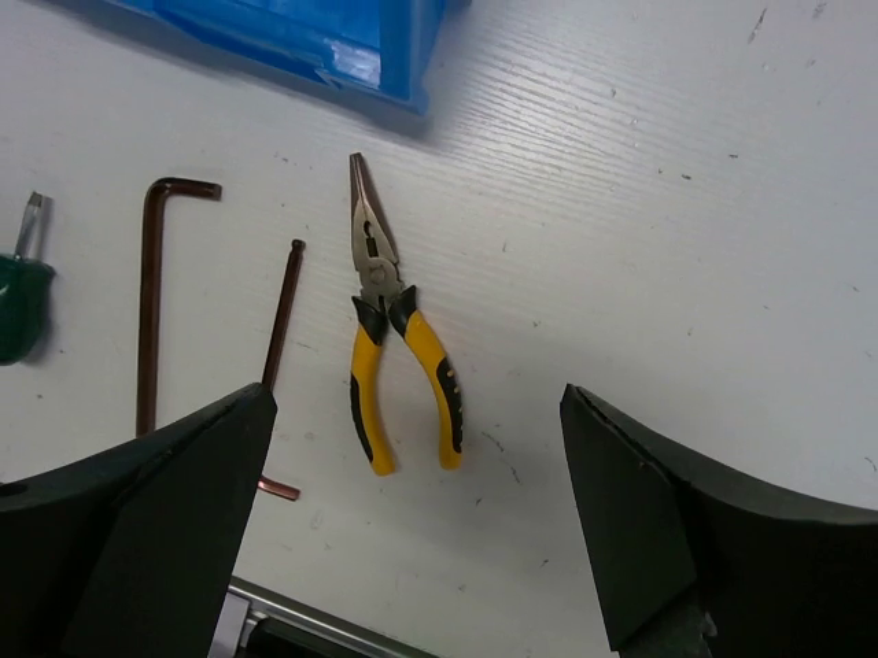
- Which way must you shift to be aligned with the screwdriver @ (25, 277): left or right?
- From what I can see, left.
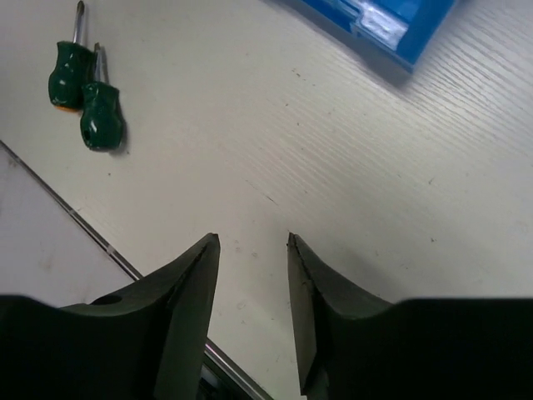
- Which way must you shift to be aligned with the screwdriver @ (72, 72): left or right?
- From what I can see, left.
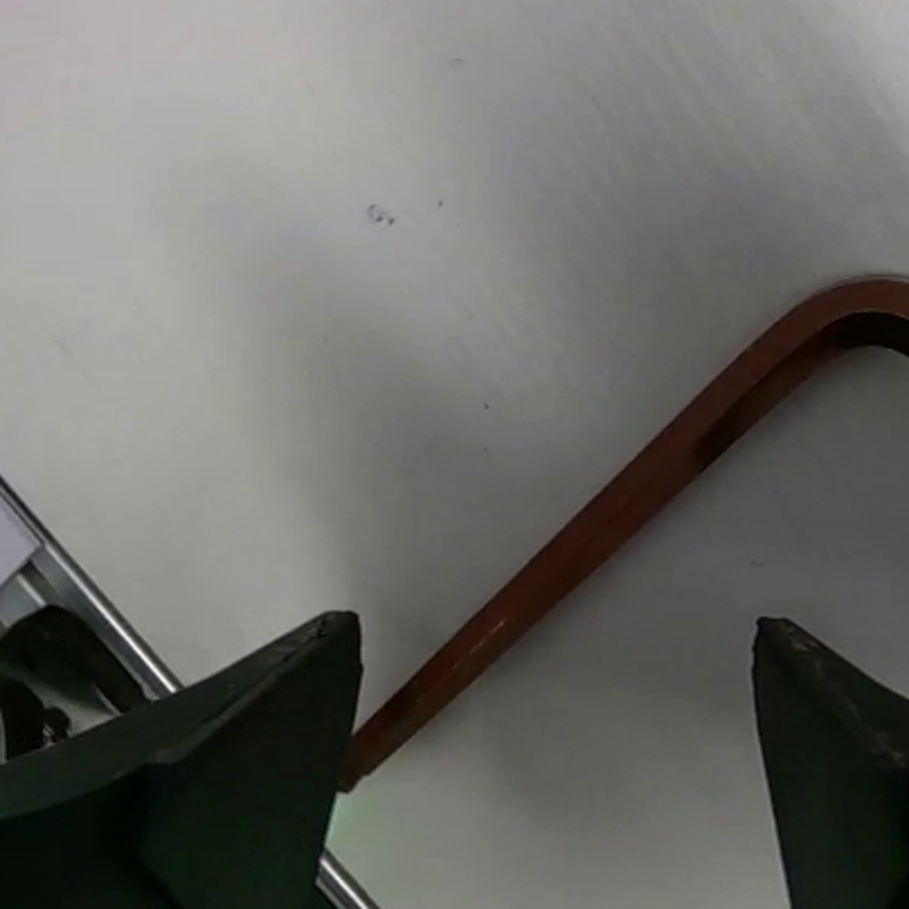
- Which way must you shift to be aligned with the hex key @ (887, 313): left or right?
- From what I can see, right.
